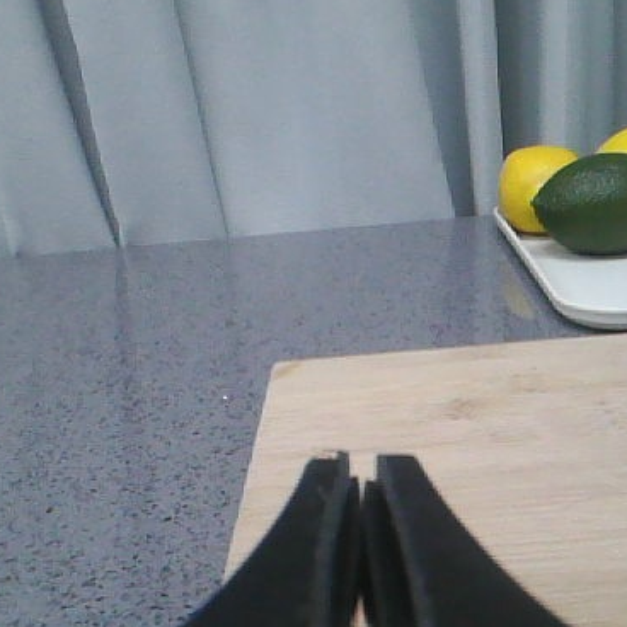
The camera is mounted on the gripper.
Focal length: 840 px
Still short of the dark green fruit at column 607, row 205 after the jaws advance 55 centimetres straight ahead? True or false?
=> False
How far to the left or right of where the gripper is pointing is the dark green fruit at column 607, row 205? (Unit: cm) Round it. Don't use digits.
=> Sixteen centimetres to the right
